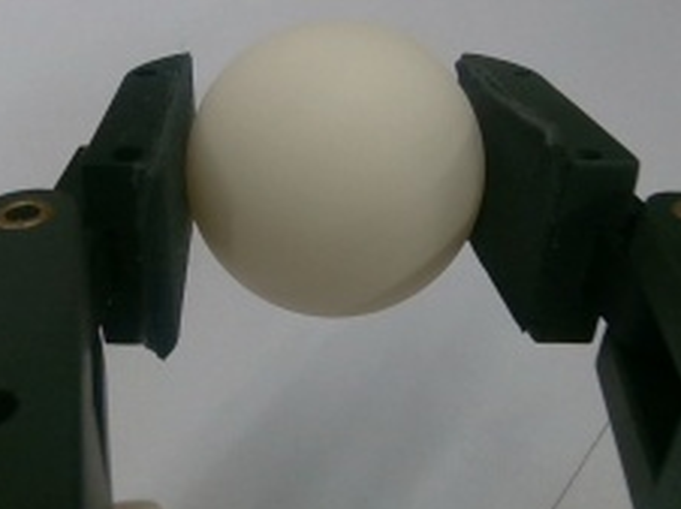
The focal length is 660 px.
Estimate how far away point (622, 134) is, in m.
0.227
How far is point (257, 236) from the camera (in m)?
0.094
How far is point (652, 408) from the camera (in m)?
0.072
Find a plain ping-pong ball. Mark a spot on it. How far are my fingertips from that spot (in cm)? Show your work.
Where the fingertips would meet: at (311, 137), depth ≈ 10.8 cm
Plain ping-pong ball: at (332, 158), depth ≈ 9.0 cm
Ahead = object depth − fingertip depth = 9.0 − 10.8 = -1.8 cm
Right of the fingertips ≈ 0.2 cm
Down from the fingertips ≈ 0.4 cm
Distance = √(ahead² + right² + down²) = √((-1.8)² + 0.2² + 0.4²) = 1.9 cm
